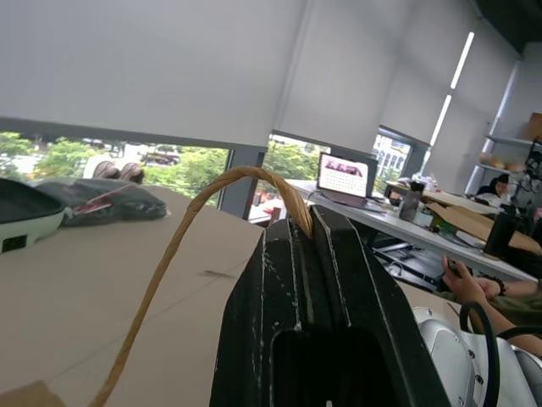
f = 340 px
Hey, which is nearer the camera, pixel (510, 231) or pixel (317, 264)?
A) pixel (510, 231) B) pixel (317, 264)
B
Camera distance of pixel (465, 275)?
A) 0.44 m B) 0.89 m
B
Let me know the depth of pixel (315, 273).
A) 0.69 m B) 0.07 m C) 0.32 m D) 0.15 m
B
